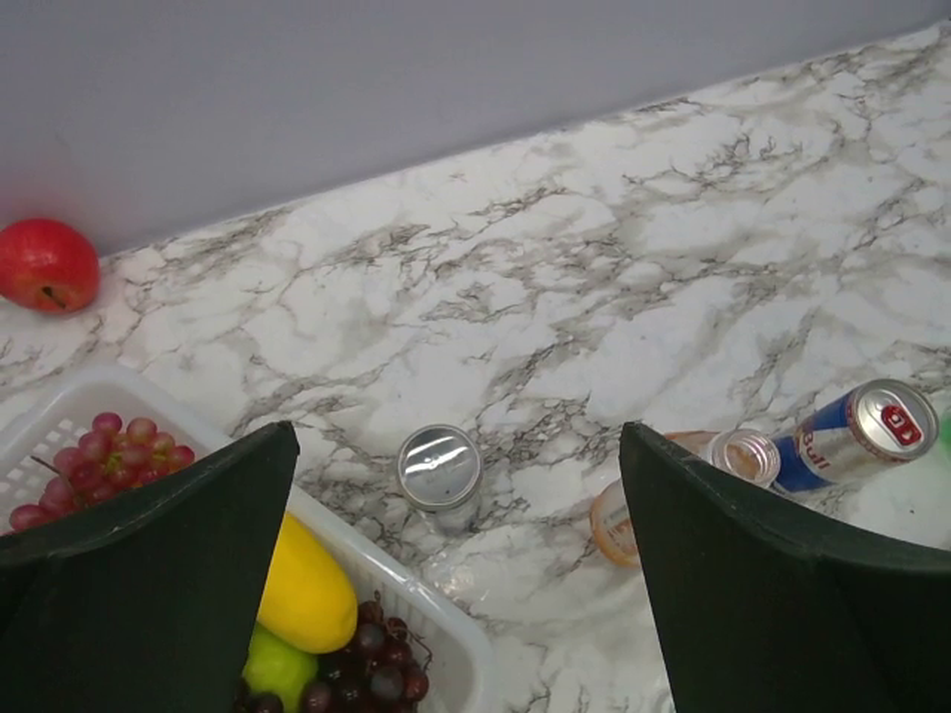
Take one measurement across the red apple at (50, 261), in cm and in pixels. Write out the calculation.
Actual size ≈ 8.2 cm
Endpoints: (50, 219), (50, 314)
Apparent size = 314 − 219 = 95 px
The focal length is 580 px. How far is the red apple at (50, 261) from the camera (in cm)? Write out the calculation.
Distance from the camera = focal length × actual size / apparent size = 580 × 8.2 / 95 = 50.1 cm
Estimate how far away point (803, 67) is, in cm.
65.4
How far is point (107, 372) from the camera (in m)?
0.392
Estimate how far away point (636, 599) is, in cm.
43.4
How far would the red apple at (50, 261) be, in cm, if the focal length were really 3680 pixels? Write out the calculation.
Distance from the camera = focal length × actual size / apparent size = 3680 × 8.2 / 95 = 317.6 cm
